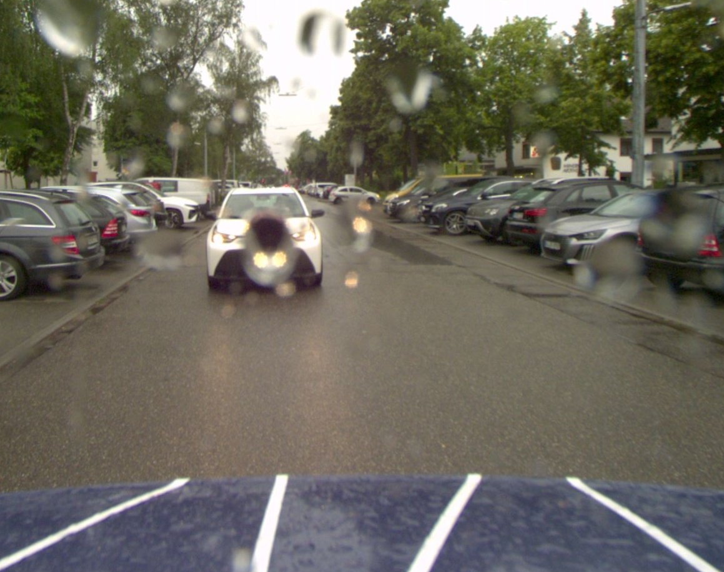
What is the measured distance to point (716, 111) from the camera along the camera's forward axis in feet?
69.8

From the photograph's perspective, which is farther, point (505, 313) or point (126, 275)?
point (126, 275)

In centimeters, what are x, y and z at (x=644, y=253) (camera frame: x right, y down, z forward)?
(400, -55, 896)

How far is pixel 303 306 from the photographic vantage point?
7.95 metres

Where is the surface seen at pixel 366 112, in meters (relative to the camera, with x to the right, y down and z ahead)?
(0.10, -10.07, 32.25)

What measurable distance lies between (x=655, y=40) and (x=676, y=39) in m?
1.17

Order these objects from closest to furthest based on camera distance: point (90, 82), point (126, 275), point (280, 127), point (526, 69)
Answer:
point (126, 275) < point (90, 82) < point (526, 69) < point (280, 127)

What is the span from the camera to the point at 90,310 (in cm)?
747

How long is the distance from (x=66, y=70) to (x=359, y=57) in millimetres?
17133

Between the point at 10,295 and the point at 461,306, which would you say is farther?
the point at 461,306

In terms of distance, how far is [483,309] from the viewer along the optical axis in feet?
27.0

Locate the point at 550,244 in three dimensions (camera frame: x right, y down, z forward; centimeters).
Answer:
(333, -82, 1097)

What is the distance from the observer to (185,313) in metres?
7.46

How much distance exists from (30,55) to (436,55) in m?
20.0

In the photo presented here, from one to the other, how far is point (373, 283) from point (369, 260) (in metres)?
2.64

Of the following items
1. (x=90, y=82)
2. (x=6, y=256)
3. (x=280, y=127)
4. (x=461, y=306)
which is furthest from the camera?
(x=280, y=127)

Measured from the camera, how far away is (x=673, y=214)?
27.5ft

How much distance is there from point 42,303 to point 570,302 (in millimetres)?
7634

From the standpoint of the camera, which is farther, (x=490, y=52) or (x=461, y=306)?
(x=490, y=52)

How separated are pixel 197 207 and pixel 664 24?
52.8 feet

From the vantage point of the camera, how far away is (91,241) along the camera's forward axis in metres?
7.82

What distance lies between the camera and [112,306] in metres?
7.81

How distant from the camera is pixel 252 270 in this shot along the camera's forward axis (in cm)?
777
